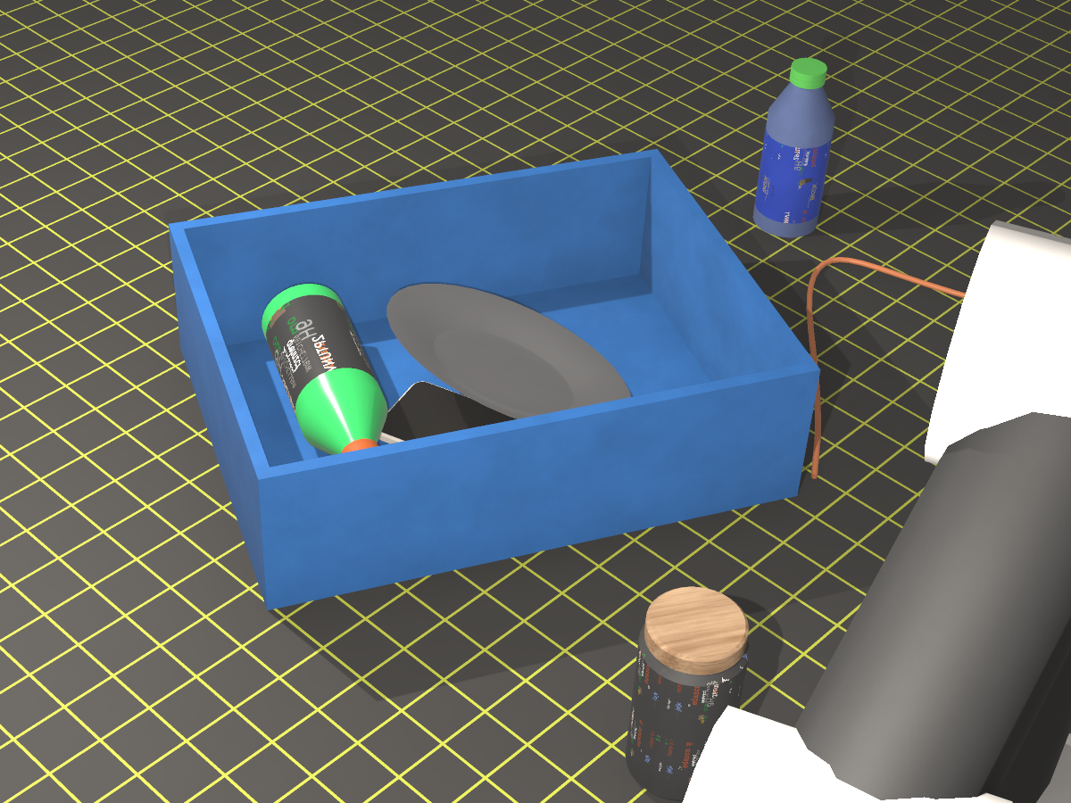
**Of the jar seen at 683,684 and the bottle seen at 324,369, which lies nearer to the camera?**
The jar.

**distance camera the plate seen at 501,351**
144 centimetres.

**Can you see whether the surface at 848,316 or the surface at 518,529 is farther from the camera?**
The surface at 848,316.

